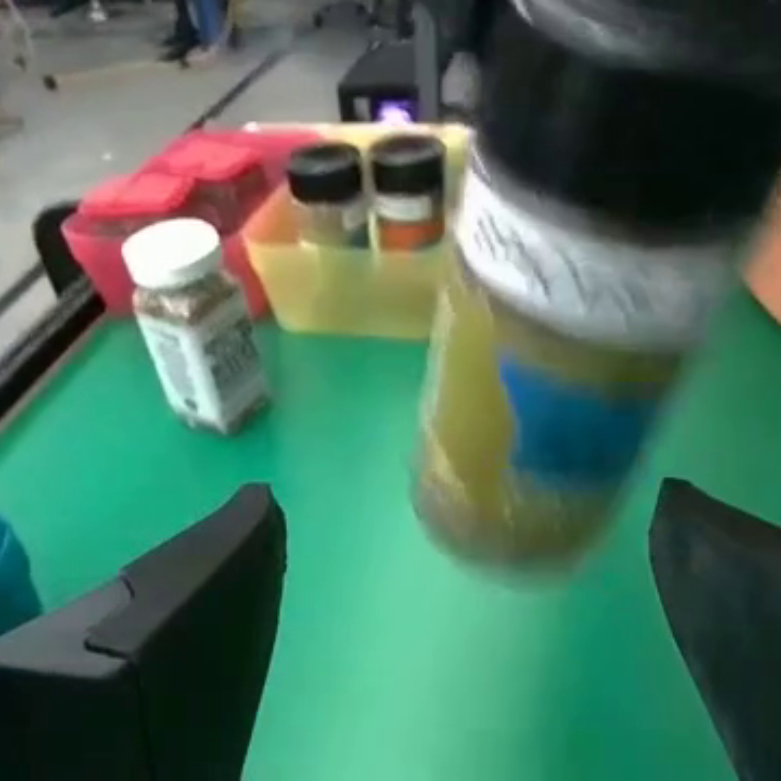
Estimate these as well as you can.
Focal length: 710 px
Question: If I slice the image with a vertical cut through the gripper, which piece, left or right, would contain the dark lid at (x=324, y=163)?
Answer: left

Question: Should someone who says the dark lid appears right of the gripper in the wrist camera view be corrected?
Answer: yes

